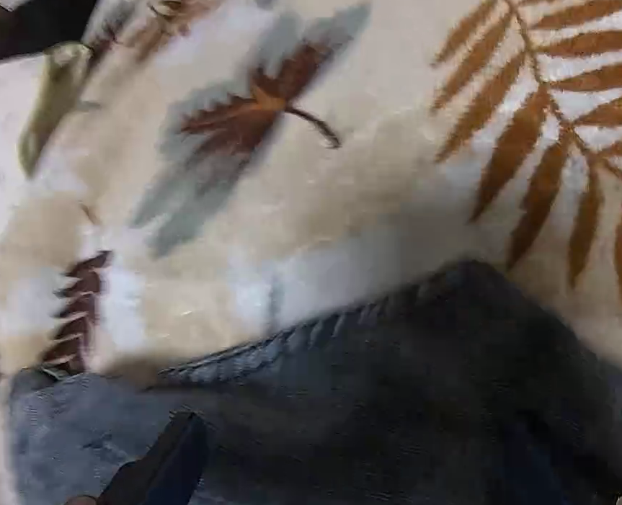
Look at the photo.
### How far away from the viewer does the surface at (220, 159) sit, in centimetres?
21.6 centimetres.

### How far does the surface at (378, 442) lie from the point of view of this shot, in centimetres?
11.3 centimetres.

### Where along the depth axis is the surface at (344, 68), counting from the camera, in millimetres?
190 millimetres.

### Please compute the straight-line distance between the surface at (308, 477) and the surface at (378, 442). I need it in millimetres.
23 millimetres.

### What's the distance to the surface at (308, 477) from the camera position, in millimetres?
116 millimetres.

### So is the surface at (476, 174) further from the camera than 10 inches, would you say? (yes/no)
No.

